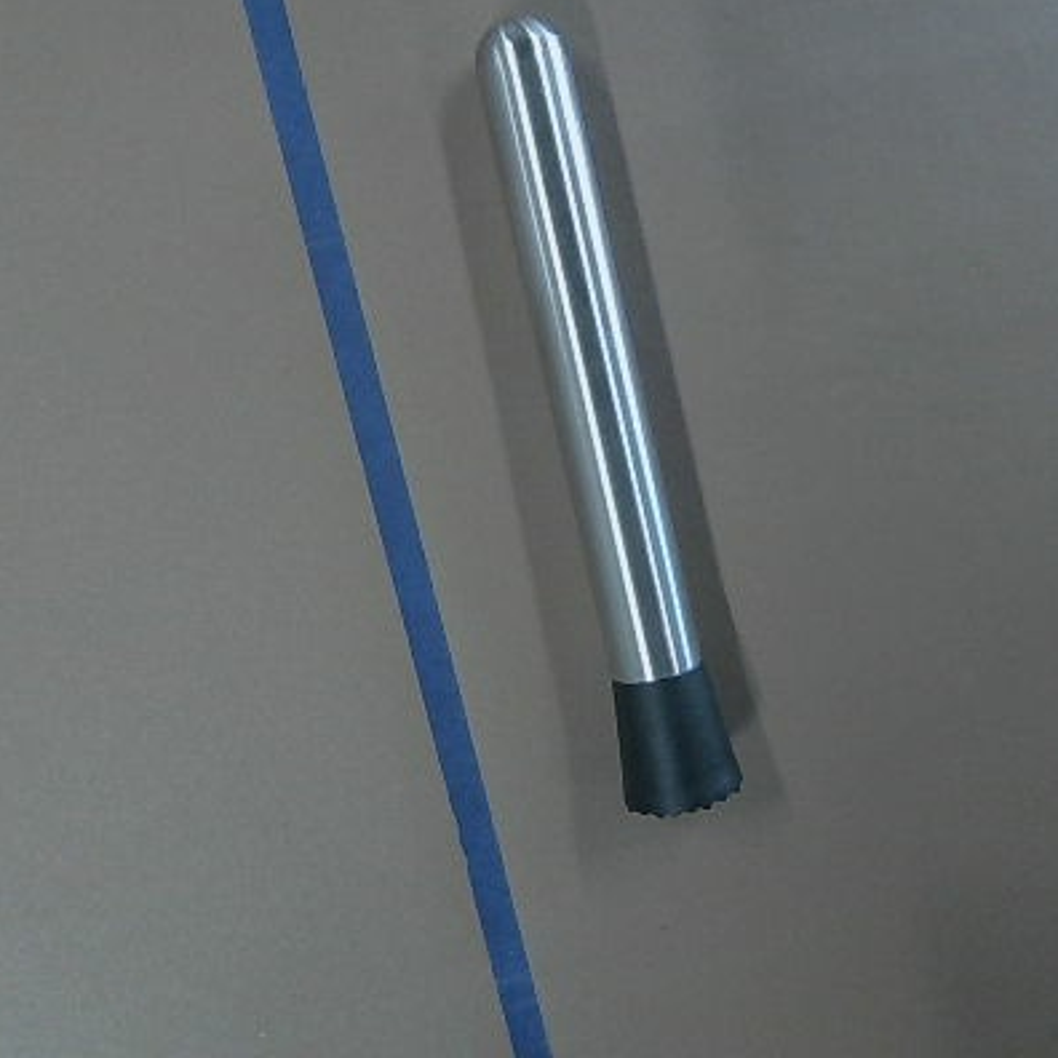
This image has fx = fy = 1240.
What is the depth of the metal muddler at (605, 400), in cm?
31.6
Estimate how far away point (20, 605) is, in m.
0.313
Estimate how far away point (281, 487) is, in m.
0.324
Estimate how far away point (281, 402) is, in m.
0.323
